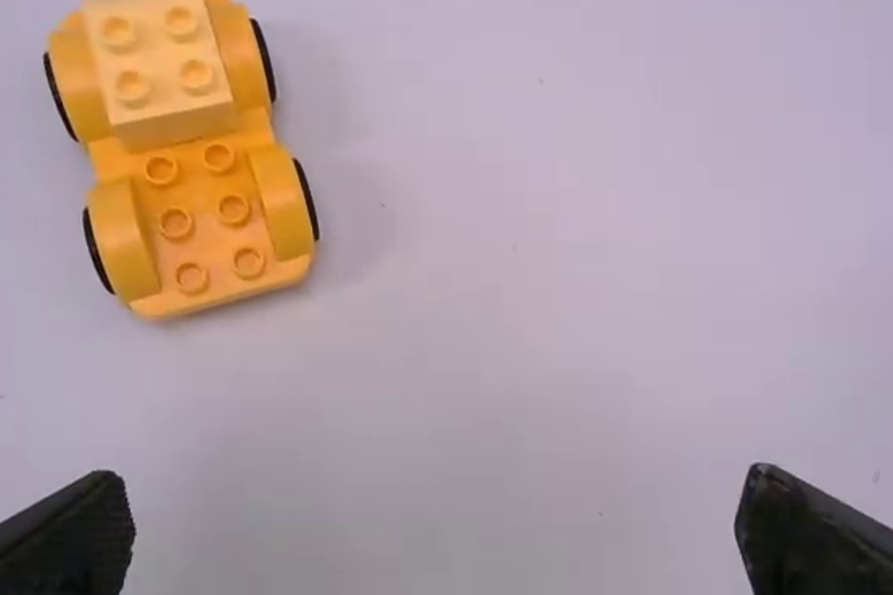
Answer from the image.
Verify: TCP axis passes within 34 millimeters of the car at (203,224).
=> nope
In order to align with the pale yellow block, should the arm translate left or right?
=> left
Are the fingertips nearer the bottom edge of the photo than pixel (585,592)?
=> nope
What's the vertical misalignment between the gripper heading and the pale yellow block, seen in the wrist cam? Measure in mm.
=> 51 millimeters up
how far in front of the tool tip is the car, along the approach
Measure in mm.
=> approximately 94 millimeters
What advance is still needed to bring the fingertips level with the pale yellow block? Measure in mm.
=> approximately 103 millimeters
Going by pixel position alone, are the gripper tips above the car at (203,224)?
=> nope
